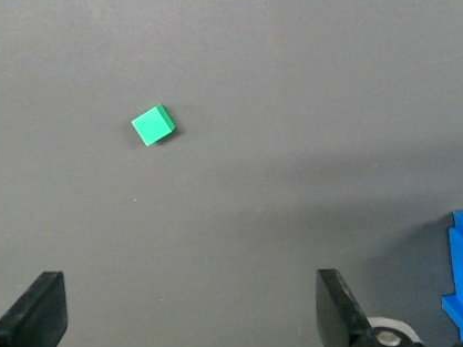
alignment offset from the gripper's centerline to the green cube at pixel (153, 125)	6.9cm left; 4.5cm up.
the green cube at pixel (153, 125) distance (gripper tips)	36.0cm.
